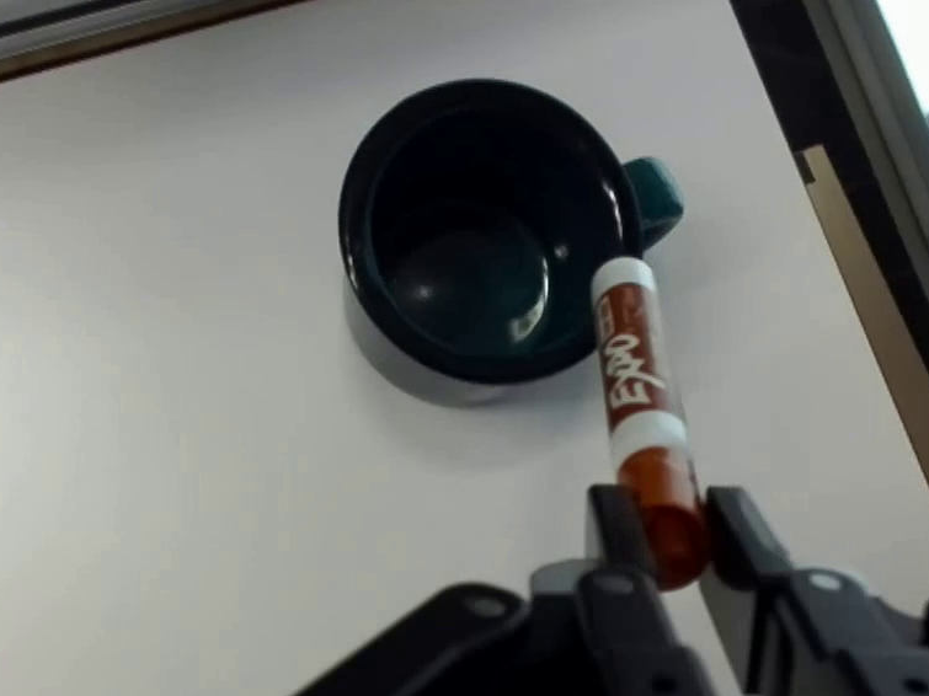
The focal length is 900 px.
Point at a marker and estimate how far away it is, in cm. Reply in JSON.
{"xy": [631, 355], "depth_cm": 19.5}
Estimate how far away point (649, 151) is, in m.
0.411
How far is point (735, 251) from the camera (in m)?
0.415
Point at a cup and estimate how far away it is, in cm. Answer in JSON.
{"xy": [358, 247], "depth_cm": 29.1}
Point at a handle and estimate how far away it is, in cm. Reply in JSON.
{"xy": [655, 203], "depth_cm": 34.4}
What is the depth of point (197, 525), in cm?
35.8
